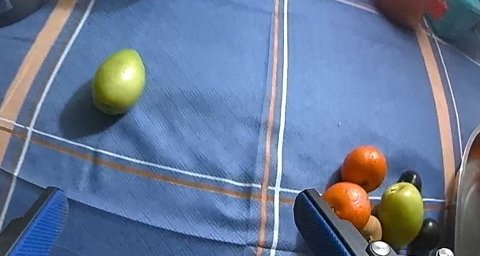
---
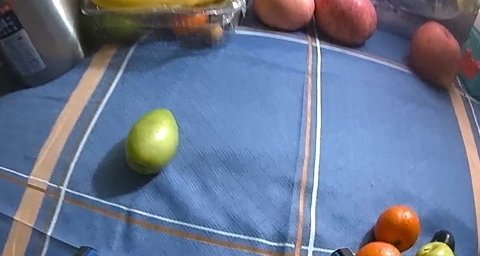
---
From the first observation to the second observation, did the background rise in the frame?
No.
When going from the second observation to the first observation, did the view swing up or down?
Down.
